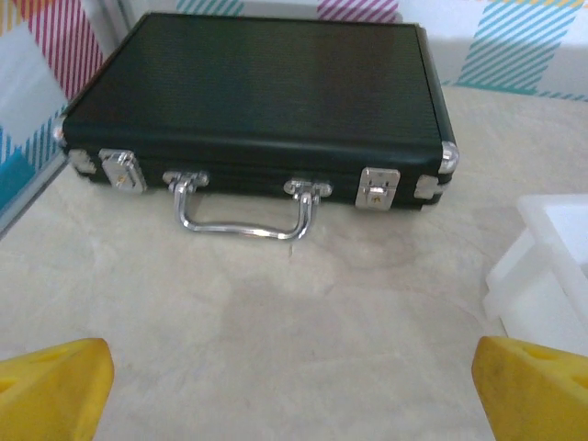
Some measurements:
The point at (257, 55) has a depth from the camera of 32.1 centimetres.
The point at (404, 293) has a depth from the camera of 24.9 centimetres.
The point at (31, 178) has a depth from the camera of 38.7 centimetres.
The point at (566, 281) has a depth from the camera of 16.5 centimetres.
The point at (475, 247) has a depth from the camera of 27.2 centimetres.
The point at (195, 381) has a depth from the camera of 21.3 centimetres.
